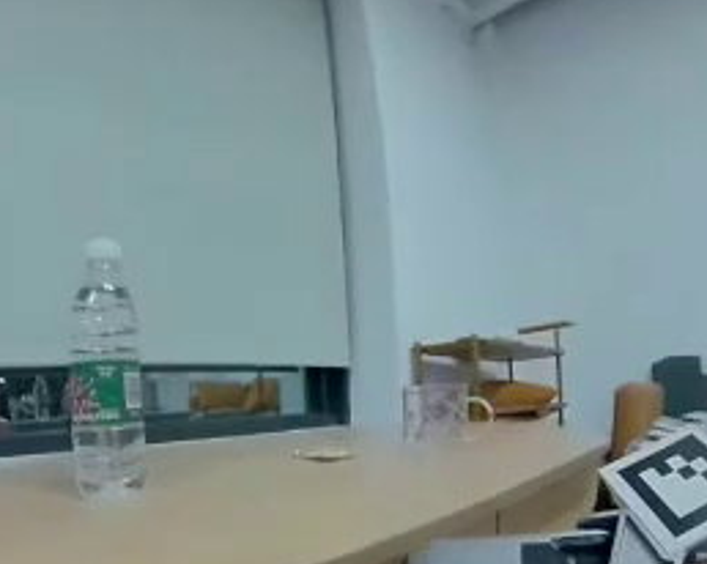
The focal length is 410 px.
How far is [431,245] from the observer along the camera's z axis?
1752 millimetres

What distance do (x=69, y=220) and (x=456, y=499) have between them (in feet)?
3.816

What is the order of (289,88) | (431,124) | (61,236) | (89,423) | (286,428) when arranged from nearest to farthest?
(89,423), (61,236), (286,428), (289,88), (431,124)

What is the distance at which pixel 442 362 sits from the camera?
1.657 metres

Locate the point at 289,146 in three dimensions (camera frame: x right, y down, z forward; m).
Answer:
(-0.234, -0.528, 1.637)

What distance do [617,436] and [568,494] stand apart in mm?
987

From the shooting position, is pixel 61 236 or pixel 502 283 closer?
pixel 61 236

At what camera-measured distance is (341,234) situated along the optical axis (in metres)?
1.726

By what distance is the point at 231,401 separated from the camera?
1.421 m

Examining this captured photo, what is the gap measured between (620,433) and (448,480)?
124.6cm

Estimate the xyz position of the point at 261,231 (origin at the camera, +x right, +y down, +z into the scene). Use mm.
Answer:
(-310, -182, 1453)

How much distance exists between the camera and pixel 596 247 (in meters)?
2.065

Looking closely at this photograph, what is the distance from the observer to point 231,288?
51.60 inches

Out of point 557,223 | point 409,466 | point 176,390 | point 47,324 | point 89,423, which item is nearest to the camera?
point 89,423

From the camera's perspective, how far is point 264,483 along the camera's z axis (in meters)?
0.348

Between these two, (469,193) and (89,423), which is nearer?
(89,423)

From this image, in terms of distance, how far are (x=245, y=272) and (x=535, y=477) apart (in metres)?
1.157

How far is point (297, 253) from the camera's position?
5.058 feet

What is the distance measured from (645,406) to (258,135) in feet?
5.431

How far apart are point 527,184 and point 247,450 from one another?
7.395 ft

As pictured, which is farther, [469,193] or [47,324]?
[469,193]

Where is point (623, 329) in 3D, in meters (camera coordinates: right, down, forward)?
(1.303, 0.159, 1.900)

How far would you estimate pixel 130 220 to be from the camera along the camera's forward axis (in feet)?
3.706
